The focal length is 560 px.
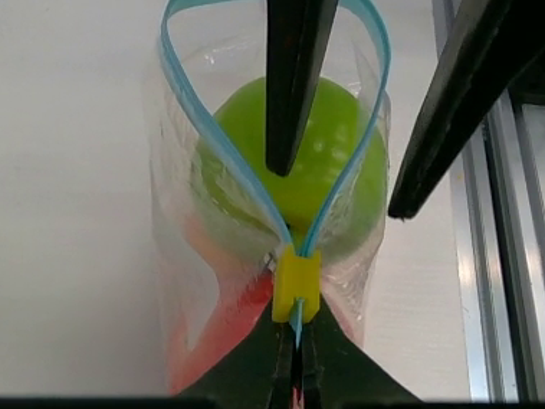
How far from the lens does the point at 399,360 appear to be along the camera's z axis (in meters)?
0.309

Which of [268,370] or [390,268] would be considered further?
[390,268]

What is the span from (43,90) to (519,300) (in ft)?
1.155

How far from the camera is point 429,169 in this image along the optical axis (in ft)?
0.349

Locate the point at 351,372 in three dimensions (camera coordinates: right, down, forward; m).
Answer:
(0.013, 0.027, 0.088)

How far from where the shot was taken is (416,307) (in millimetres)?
327

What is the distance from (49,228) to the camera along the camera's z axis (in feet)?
1.145

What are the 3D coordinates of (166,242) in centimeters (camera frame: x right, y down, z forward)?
(-6.2, 2.3, 33.2)

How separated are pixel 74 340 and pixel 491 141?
12.38 inches

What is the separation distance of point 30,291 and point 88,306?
0.113 feet

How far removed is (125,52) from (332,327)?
0.369 metres

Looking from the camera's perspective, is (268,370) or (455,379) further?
(455,379)

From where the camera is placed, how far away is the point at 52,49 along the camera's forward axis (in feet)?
1.415

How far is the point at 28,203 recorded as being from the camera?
35.8 centimetres

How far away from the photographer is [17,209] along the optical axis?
0.356 m

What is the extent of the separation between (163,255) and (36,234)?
0.266ft

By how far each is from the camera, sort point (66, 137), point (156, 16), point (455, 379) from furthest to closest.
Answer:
point (156, 16) > point (66, 137) > point (455, 379)

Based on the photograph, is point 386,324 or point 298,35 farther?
point 386,324

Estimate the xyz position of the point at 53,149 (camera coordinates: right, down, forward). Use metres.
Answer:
(-0.144, -0.036, 0.382)

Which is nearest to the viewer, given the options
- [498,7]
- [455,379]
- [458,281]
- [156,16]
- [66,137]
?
[498,7]

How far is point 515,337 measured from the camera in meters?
0.323

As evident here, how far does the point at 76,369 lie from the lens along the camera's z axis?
0.302 m

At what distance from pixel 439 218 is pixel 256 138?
193mm
